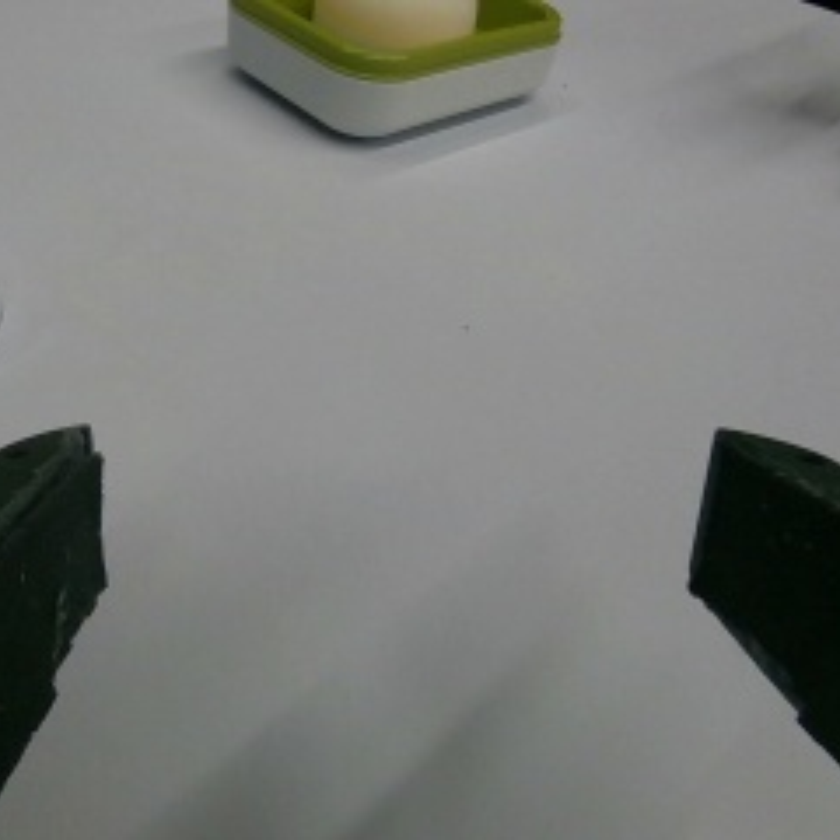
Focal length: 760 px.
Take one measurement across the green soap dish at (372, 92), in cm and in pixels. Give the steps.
Actual span ≈ 13.3 cm
Edge pixels: (243, 68), (547, 68)
Span in the image = 547 - 243 = 304 px
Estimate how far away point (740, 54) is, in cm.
44.7
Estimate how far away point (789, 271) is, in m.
0.285
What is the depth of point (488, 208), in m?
0.283
